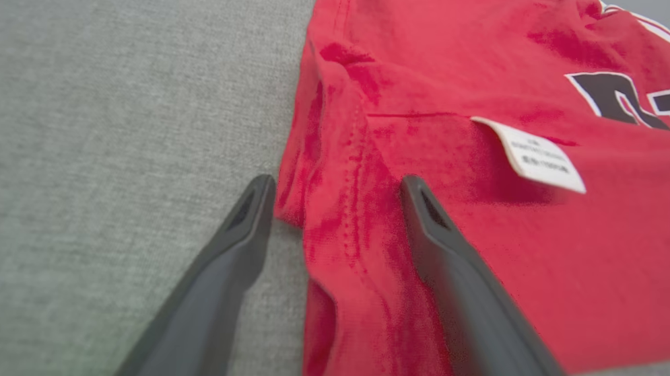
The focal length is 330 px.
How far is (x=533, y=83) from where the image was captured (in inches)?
6.25

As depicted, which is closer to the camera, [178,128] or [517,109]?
[178,128]

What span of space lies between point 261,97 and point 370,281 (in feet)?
0.24

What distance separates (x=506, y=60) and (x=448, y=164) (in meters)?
0.10

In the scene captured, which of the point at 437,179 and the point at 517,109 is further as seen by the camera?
the point at 517,109

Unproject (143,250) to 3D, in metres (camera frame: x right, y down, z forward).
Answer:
(-0.047, 0.015, 0.083)

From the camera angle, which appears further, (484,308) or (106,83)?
(106,83)

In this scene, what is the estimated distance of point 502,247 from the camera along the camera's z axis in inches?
3.98

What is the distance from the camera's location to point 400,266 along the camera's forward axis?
93 millimetres

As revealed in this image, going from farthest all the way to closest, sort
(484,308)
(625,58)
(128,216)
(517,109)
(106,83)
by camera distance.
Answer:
(625,58) > (517,109) > (106,83) > (128,216) > (484,308)

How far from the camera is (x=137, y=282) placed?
79 millimetres

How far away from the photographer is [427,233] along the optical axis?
8.2cm

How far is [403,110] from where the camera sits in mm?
121

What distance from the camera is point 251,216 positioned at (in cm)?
8.6

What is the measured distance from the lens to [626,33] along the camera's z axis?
0.619 feet

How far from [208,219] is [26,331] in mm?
42

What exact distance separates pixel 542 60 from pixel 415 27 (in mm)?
77

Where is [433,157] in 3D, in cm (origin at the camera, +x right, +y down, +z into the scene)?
(3.4, -1.1, 11.2)

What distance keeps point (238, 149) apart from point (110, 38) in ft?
0.23

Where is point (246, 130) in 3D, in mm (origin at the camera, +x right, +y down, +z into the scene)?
(-29, -19, 109)

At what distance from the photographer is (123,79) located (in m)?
0.11

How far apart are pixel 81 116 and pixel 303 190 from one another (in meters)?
0.07

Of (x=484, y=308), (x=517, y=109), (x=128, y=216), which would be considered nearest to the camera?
(x=484, y=308)
